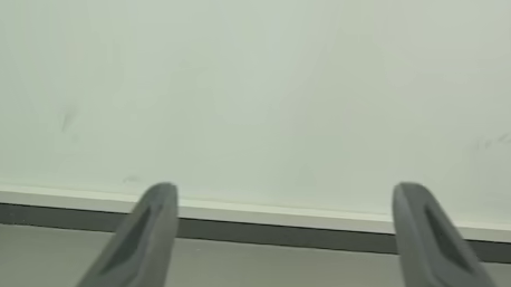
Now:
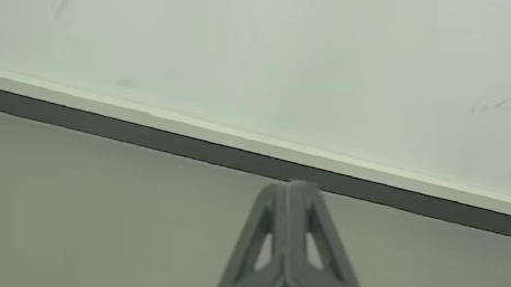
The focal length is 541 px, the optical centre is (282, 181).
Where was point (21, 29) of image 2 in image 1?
[30, 144]
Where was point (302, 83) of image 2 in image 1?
[304, 150]
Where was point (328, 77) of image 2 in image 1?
[328, 141]
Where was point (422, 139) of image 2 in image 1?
[431, 184]
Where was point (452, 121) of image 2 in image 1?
[457, 162]
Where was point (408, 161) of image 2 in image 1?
hidden
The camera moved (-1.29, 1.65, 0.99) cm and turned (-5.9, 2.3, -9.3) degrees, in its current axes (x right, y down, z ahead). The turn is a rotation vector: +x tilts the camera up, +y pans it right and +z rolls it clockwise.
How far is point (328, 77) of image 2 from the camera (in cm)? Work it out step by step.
In image 1: (328, 141)
Lens distortion: small
With the camera's turn undone = (328, 141) rotated by (5.9, -2.3, 9.3) degrees = (317, 91)
Shift in y = 91 - 77 = 14 px
Pixels from centre = 91 - 181 = -90 px
Depth = (focal length * move down - pixels from centre * move ahead) / shift = (541 * 1.65 - (-90) * 0.99) / 14 = (892.65 - (-89.1)) / 14 = 981.75 / 14 = 70.1 cm
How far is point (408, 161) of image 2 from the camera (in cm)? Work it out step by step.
In image 1: hidden, so can't triangulate
Estimated depth: about 77.5 cm
